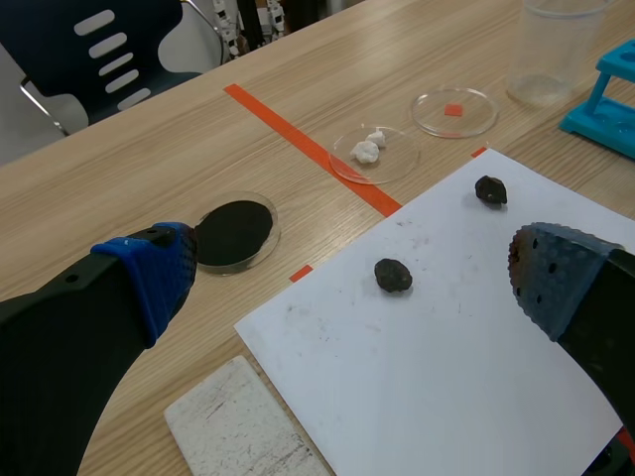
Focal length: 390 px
1. Give the depth of the desk located at (149, 169) relative to the camera.
Somewhere near 44.5 centimeters.
2. How far does the camera sit from the spot at (487, 266)?
Approximately 30.6 centimeters.
3. what is distance of the spot at (99, 304) to the camera
The depth is 7.7 centimeters.
4. Report the point-to-point distance between the desk located at (149, 169) and the spot at (606, 361).
It comes to 45.9 centimeters.
5. Has the spot at (606, 361) got more than 16 centimeters of space between it and the camera?
No.
6. Looking at this photo, is the spot at (401, 185) or the spot at (306, 124) farther from where the picture was taken?
The spot at (306, 124), it's more distant.
